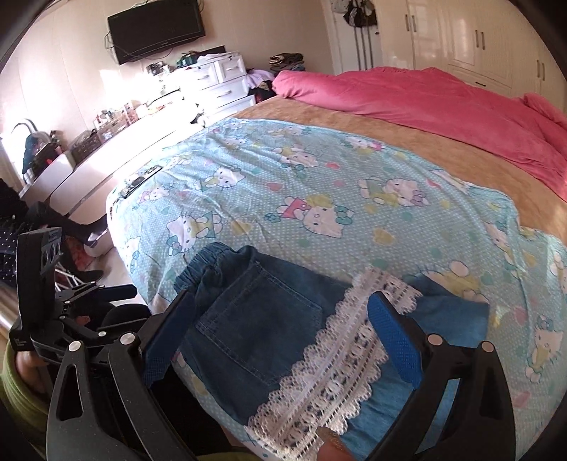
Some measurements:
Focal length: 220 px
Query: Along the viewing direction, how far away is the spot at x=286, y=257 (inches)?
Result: roughly 11.4in
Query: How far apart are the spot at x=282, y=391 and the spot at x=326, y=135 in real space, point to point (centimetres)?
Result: roughly 55.5cm
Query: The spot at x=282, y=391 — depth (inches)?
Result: roughly 6.5in
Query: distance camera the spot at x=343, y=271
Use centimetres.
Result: roughly 26.0cm
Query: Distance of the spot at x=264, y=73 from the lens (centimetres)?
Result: roughly 152.2cm
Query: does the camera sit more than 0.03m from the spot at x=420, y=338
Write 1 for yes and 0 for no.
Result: 1
